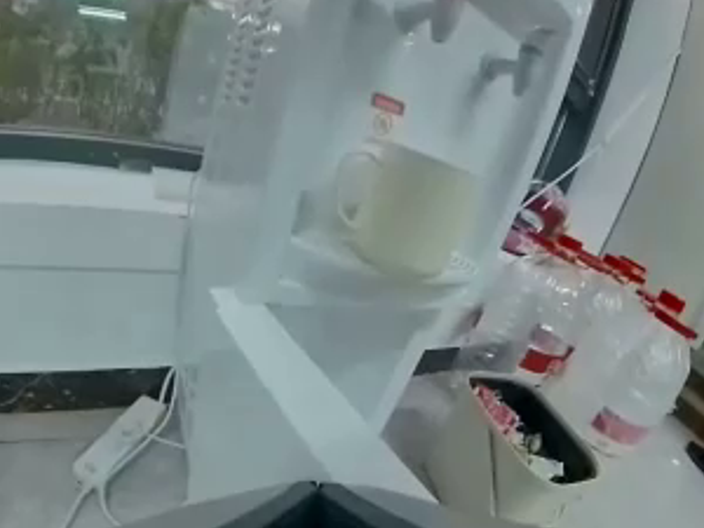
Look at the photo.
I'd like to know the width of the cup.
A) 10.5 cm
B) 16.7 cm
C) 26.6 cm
A
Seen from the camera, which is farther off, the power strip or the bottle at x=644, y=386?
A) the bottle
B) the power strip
A
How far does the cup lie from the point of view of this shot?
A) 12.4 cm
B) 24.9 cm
B
